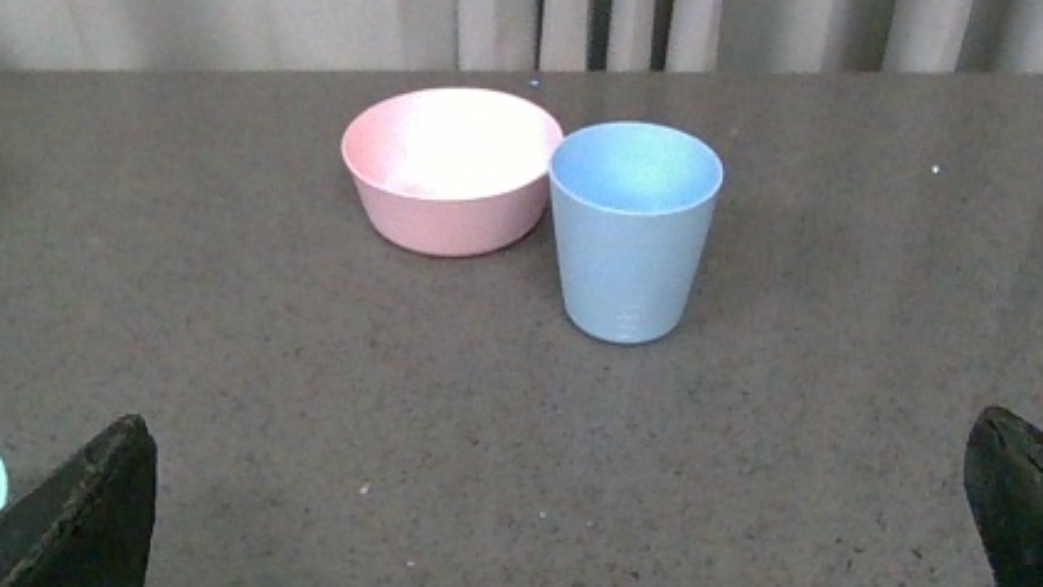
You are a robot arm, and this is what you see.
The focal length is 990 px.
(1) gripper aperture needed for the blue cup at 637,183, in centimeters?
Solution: 6.5
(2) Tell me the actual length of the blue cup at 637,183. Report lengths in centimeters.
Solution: 10.4
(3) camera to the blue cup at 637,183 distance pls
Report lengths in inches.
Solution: 18.8
